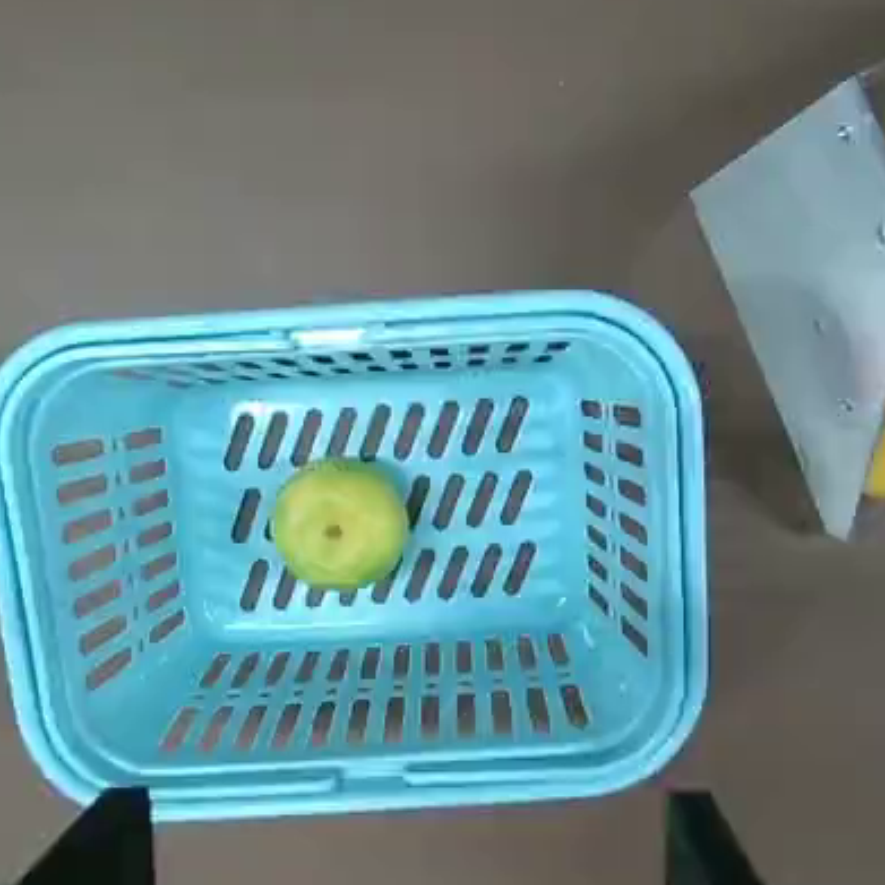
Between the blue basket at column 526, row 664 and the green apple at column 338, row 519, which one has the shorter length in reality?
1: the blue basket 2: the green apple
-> 2
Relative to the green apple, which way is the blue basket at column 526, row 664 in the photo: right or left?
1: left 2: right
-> 2
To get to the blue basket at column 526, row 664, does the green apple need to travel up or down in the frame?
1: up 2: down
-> 2
